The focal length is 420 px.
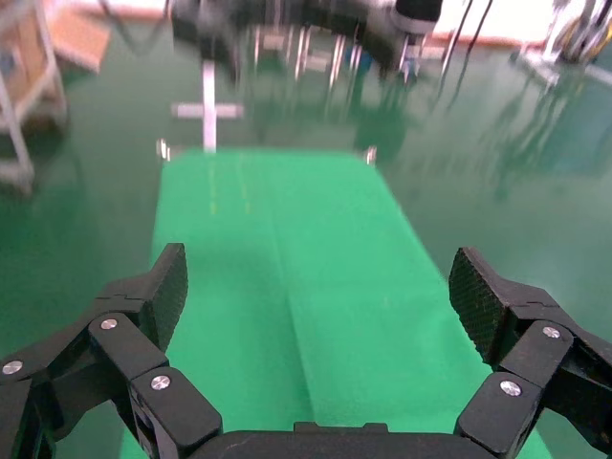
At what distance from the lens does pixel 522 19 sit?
4.46 m

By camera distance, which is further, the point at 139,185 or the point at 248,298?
the point at 139,185

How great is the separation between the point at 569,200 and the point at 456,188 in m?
0.65

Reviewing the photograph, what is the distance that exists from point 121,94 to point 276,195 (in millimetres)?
2479

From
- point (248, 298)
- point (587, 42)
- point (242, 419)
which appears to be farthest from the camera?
point (587, 42)

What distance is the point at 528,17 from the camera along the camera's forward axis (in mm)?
4451

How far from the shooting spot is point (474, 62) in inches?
167.92

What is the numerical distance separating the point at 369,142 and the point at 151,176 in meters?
1.44

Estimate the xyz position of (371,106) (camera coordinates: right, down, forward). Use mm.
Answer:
(507, -955, 3268)

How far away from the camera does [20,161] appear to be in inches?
76.59

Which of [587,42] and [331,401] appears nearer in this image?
[331,401]

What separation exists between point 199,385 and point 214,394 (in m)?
0.03

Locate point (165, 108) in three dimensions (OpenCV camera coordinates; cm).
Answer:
(-96.2, -82.9, 283.7)

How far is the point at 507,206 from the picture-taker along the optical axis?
2354 millimetres

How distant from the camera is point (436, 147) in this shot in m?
2.83

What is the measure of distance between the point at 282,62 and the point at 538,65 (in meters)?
2.60

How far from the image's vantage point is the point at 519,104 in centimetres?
346.5

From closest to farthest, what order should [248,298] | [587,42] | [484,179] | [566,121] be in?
1. [248,298]
2. [484,179]
3. [566,121]
4. [587,42]

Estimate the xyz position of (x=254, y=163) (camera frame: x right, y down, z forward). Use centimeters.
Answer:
(-14.5, -18.7, 117.5)

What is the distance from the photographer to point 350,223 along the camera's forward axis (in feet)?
3.22

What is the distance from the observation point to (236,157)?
3.917 feet

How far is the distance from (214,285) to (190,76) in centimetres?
296.8

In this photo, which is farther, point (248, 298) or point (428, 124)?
point (428, 124)
